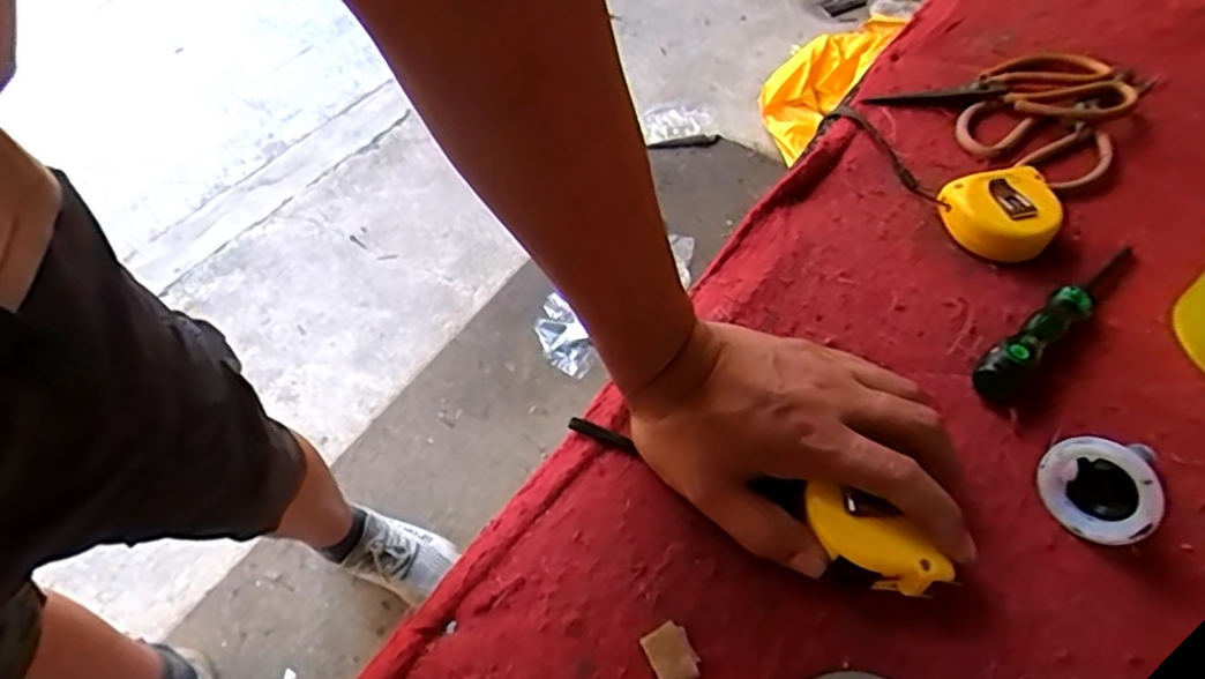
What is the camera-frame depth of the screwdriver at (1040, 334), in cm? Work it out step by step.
Opposite edges: (1127, 246), (982, 398)
True size parallel to the image plane ≈ 13.0 cm
Apparent size = √((1127 - 982)² + (398 - 246)²) = 210 px
Focal length ≈ 750 px
Depth = focal length · true size / apparent size = 750 · 13.0 / 210 = 46.4 cm
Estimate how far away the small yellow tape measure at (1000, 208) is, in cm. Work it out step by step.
Opposite edges: (938, 214), (1064, 214)
True size parallel to the image plane ≈ 8.6 cm
Apparent size = 1064 - 938 = 126 px
Depth = focal length · true size / apparent size = 750 · 8.6 / 126 = 51.2 cm
